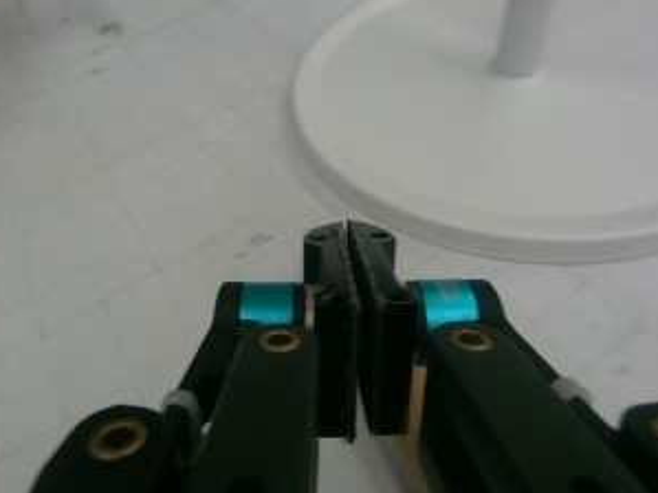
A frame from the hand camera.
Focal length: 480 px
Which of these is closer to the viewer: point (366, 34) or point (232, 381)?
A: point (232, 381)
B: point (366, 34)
A
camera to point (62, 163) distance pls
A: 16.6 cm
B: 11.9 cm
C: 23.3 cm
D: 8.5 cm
C
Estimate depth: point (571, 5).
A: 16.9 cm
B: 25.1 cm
B
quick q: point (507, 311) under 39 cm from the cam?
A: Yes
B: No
A
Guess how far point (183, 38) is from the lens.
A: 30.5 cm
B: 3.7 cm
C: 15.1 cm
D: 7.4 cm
A
